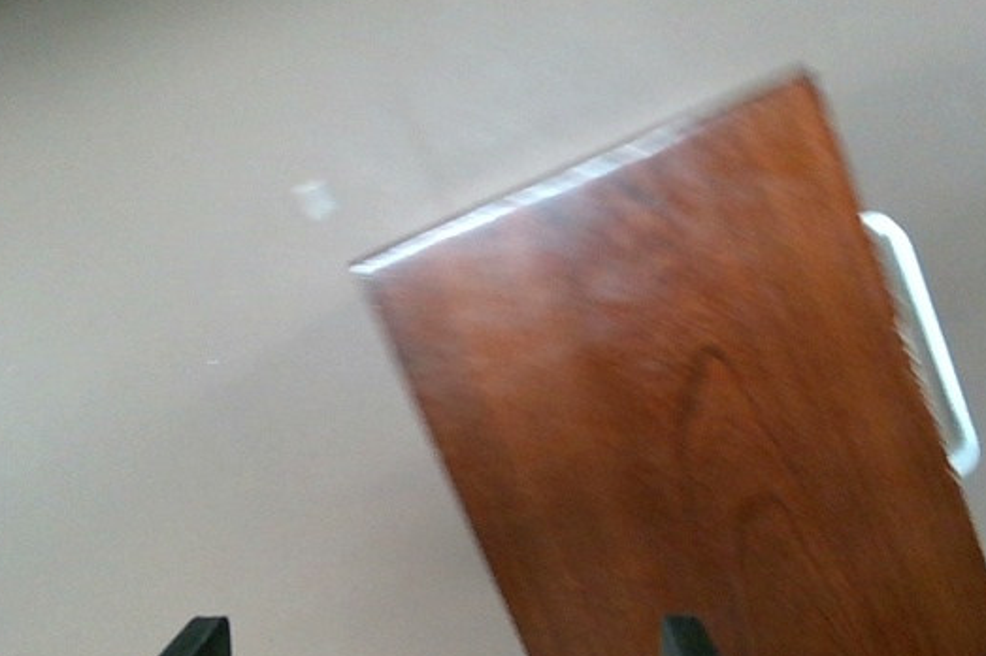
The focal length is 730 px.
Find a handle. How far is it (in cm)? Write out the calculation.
Location: (945, 389)
Edge pixels: (880, 213), (970, 473)
Apparent size = sqrt((970 - 880)^2 + (473 - 213)^2) = 275 px
Actual size: about 22.5 cm
Distance = focal length * actual size / apparent size = 730 * 22.5 / 275 = 59.7 cm
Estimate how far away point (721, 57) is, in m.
0.56
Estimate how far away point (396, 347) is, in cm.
39.7
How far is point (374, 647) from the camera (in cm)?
65.3
